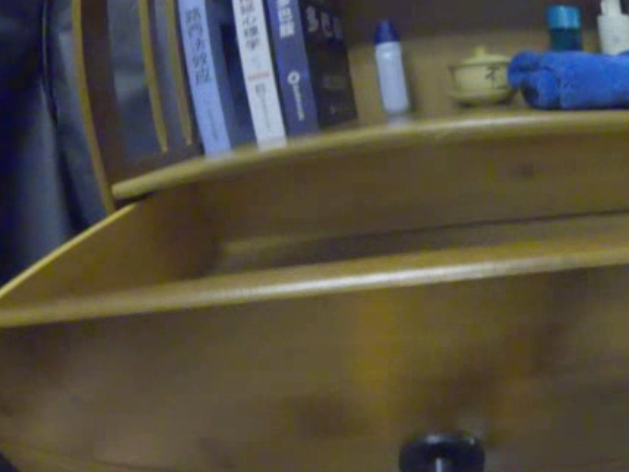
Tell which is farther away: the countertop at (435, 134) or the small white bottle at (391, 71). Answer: small white bottle
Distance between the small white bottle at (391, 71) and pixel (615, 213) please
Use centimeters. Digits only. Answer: 30.7
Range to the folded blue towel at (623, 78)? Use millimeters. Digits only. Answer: 281
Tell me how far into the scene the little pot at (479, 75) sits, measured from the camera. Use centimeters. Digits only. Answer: 48.7
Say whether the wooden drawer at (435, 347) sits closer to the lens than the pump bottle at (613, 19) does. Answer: Yep
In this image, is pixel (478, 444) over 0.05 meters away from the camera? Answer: Yep
